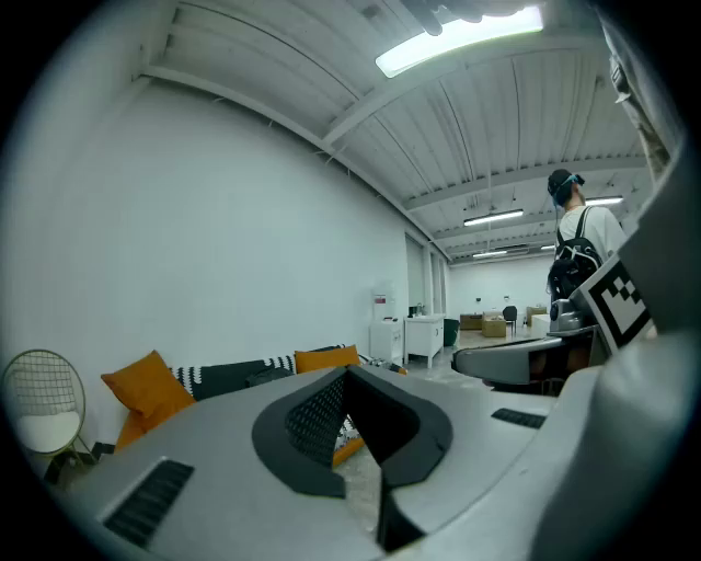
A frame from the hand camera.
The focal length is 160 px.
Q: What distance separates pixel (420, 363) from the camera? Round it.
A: roughly 264 centimeters
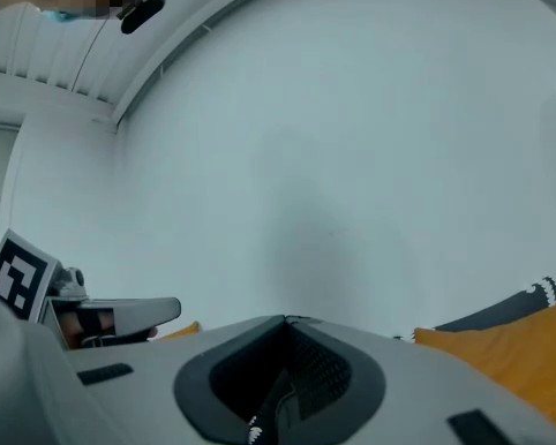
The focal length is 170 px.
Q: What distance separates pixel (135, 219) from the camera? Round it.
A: roughly 113 centimeters
